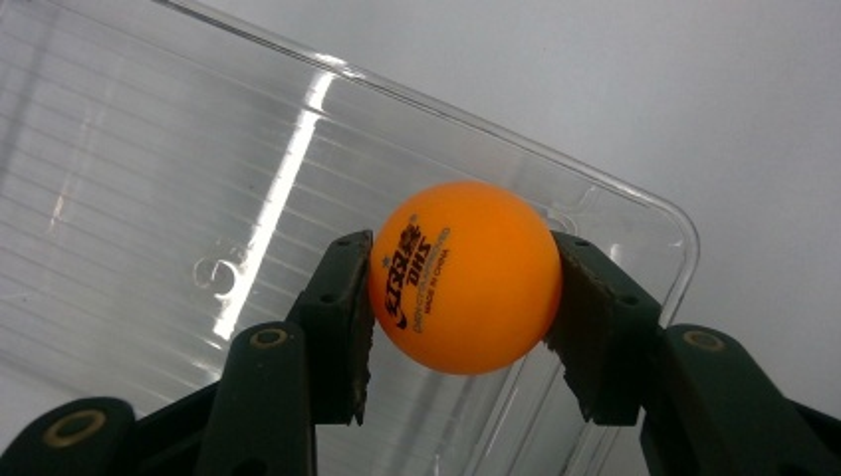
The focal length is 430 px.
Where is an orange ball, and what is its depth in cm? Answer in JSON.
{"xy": [465, 280], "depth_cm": 7.2}
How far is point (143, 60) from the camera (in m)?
0.18
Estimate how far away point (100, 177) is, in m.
0.18
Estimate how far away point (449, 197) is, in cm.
8.2
